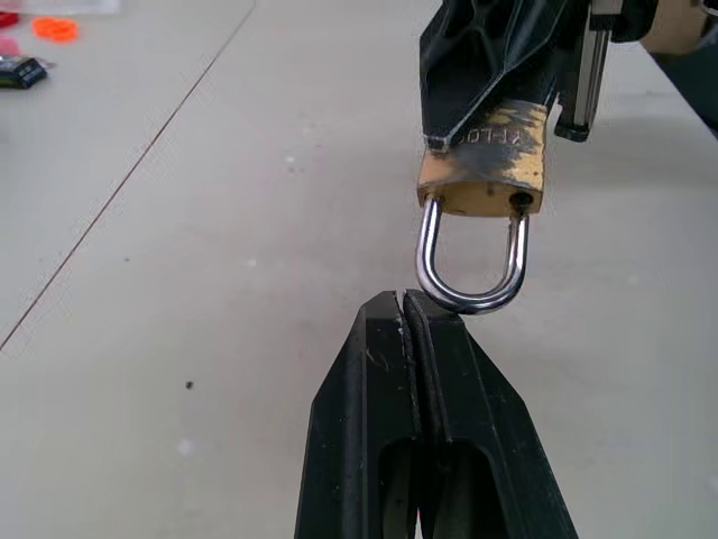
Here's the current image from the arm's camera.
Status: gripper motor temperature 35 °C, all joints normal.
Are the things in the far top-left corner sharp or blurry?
Blurry

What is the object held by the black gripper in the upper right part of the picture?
It is a worn, brass-coloured padlock with a shiny metal shackle.

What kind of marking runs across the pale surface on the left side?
A thin, dark reddish line runs diagonally across it.

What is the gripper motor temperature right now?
35 °C

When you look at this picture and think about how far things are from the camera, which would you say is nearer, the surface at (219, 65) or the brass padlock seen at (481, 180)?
The brass padlock seen at (481, 180).

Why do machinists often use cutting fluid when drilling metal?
It cools and lubricates the drill bit, which helps it cut cleanly and last longer.

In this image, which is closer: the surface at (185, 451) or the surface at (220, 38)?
The surface at (185, 451).

